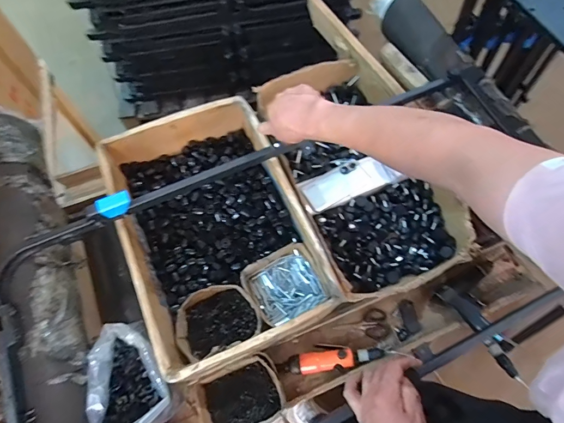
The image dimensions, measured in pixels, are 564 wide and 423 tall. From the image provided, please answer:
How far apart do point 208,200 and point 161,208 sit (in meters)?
0.110

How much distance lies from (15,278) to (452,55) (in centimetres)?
105.1

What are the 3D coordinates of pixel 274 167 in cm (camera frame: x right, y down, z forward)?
(-1.6, -9.4, 76.4)

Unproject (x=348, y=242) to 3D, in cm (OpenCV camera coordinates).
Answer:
(15.8, 7.4, 85.7)

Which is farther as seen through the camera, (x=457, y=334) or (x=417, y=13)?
(x=417, y=13)

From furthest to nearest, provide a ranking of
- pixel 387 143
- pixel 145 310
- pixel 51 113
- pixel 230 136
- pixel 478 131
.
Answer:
1. pixel 51 113
2. pixel 230 136
3. pixel 145 310
4. pixel 387 143
5. pixel 478 131

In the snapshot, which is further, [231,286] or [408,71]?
[408,71]

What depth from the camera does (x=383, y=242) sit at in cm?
85.1

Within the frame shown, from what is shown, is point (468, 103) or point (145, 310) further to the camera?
point (468, 103)

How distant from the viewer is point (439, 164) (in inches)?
16.17

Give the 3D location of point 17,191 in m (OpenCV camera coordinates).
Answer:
(-0.538, -0.041, 0.736)

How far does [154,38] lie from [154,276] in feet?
3.689

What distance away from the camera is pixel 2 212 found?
721 millimetres

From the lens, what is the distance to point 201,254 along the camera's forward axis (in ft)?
2.759

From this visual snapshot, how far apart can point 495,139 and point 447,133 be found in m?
0.047

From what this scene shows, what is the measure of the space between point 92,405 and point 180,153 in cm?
55.5

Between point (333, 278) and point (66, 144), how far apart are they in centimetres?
108.7

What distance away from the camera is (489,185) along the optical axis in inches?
14.51

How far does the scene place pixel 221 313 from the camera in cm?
78.2

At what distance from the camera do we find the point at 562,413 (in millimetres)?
272

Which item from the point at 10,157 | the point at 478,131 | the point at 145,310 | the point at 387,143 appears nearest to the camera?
the point at 478,131

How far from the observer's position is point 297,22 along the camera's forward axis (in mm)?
1432

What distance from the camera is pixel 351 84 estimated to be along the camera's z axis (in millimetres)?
987
